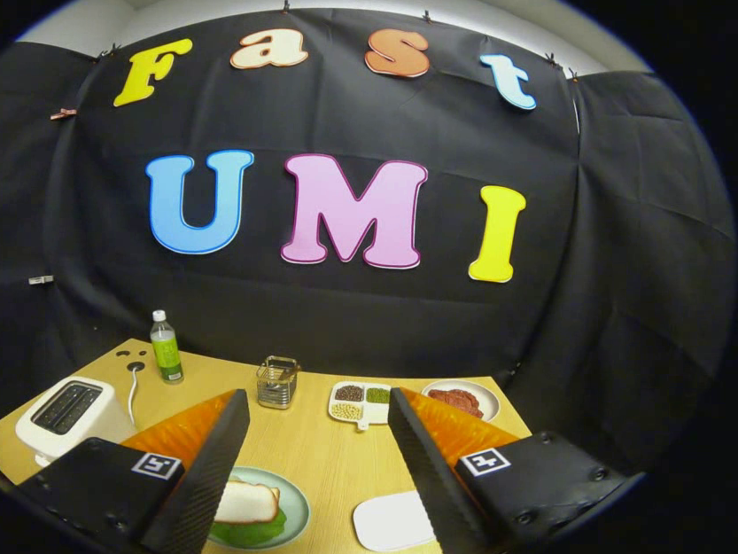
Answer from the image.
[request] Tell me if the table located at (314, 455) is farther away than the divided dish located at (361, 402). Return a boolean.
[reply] false
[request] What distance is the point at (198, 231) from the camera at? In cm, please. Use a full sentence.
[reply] The point at (198, 231) is at a depth of 69.2 centimeters.
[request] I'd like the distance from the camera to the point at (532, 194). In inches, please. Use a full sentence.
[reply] Along the camera's viewing axis, the point at (532, 194) is 30.4 inches out.
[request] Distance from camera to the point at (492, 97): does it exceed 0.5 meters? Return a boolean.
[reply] true
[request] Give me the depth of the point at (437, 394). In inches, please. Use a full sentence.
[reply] The camera is separated from the point at (437, 394) by 25.3 inches.
